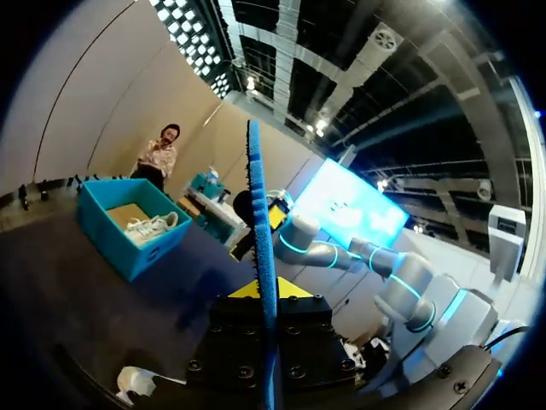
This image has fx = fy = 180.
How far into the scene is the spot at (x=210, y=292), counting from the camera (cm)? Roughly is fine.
~59 cm
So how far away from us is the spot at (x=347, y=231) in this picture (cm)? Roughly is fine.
~158 cm
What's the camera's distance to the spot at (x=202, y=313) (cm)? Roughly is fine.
~47 cm
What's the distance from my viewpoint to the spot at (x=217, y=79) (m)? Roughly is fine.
~5.05 m
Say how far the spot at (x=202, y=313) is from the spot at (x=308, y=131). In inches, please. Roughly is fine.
~267 in
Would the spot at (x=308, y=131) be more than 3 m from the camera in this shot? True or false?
True
